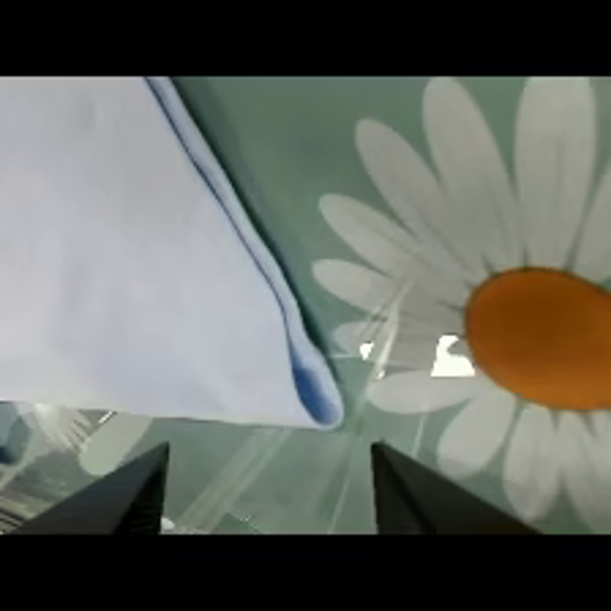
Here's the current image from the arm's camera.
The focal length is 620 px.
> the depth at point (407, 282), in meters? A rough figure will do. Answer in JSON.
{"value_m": 0.17}
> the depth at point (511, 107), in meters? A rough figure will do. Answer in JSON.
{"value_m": 0.13}
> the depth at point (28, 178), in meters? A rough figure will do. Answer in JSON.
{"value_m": 0.25}
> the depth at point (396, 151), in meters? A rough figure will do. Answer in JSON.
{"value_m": 0.15}
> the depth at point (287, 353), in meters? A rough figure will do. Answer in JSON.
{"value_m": 0.22}
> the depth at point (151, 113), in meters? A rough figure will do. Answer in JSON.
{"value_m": 0.19}
